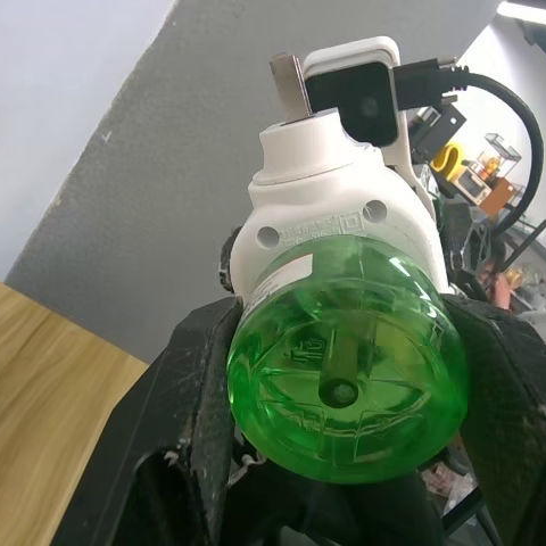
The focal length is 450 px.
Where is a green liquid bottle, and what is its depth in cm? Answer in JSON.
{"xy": [347, 378], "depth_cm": 7.9}
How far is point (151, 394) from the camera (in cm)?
6.6
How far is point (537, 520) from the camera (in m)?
0.062
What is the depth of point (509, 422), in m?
0.067
